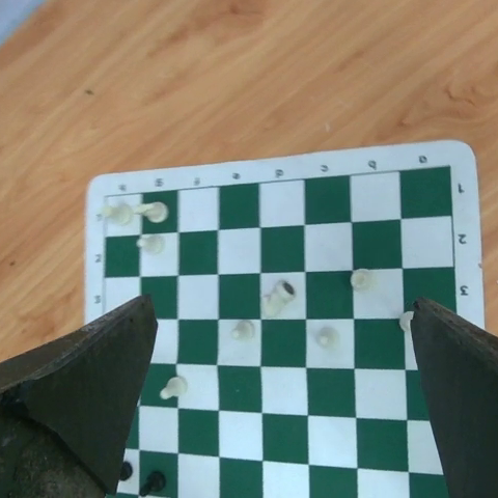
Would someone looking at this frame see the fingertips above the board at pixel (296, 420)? yes
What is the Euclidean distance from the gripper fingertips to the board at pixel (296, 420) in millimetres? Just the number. 227
